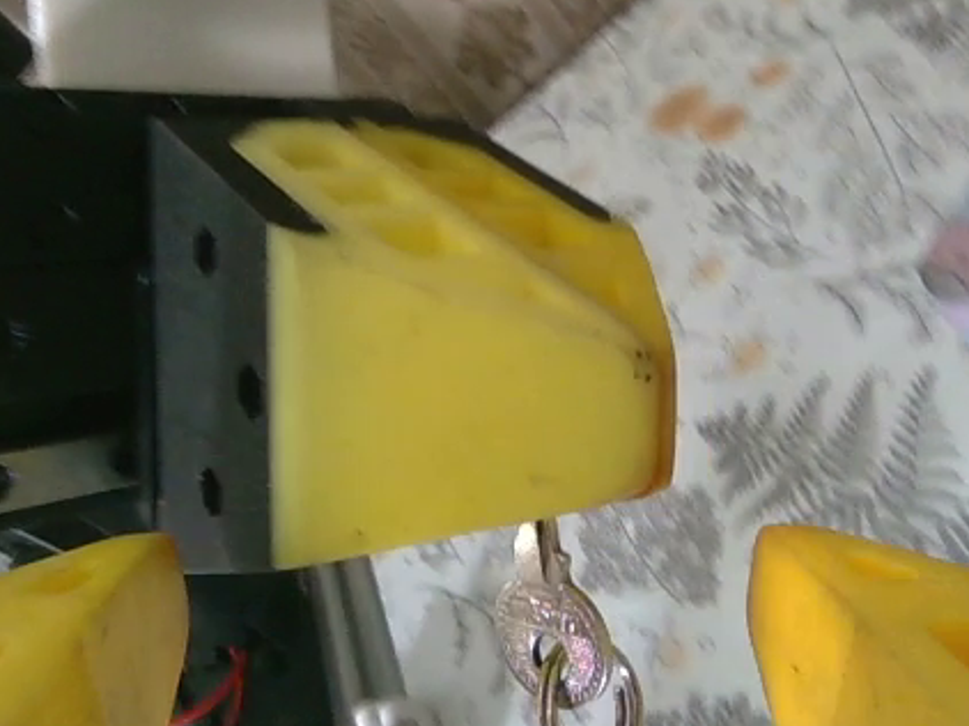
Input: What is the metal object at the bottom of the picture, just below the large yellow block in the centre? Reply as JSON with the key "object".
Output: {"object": "key on a ring"}
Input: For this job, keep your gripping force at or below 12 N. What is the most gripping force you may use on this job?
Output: 12 N
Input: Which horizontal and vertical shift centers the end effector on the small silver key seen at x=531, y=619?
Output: 0.3in to the right, 0.2in down
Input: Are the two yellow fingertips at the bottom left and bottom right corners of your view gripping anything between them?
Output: No, those two fingertips are apart with nothing gripped between them.
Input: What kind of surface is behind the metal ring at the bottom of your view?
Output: A pale surface with grey leaf patterns
